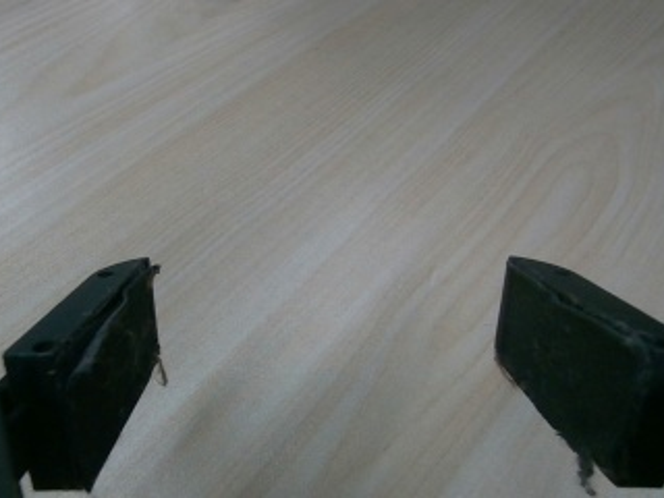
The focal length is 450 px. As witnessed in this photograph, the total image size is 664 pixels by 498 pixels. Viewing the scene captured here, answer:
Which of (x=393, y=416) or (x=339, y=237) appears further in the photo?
(x=339, y=237)

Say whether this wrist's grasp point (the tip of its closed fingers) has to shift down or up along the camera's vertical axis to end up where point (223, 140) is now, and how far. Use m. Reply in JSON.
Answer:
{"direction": "up", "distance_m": 0.051}

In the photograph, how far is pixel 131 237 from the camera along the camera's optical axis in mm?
148

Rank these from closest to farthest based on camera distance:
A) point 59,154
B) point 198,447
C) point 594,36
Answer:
1. point 198,447
2. point 59,154
3. point 594,36

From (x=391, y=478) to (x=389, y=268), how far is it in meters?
0.062

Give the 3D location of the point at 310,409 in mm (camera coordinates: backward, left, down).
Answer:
(-125, 6, 45)

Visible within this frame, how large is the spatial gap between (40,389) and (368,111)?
0.161m

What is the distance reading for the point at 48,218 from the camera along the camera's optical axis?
14.9cm

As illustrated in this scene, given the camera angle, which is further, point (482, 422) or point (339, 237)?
point (339, 237)

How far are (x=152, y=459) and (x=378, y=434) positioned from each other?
0.061 meters

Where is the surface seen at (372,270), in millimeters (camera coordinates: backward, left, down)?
(-150, -13, 7)

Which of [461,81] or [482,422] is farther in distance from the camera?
[461,81]

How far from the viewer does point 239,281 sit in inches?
5.64

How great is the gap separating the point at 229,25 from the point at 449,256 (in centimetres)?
15.3

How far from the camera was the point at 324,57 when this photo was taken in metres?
0.206

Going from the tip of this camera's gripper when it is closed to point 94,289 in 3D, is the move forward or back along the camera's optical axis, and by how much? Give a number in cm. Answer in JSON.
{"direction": "back", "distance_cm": 3.6}

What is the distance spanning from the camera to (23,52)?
0.193m

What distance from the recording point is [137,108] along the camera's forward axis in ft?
0.591

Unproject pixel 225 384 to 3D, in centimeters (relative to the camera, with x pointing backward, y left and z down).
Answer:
(-12.6, 3.1, 3.9)

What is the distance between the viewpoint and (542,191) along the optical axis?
174 mm

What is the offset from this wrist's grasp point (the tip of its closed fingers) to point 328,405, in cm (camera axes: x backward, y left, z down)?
(-1.2, 0.1, 3.6)

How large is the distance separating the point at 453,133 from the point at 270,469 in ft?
0.463

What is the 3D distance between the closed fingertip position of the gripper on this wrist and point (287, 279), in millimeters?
35

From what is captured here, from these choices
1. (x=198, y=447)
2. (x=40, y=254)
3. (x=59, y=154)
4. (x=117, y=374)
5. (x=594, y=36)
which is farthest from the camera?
(x=594, y=36)

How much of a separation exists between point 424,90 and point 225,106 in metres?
0.086

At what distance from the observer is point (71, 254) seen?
14.3 cm

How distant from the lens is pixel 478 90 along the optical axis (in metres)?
0.202
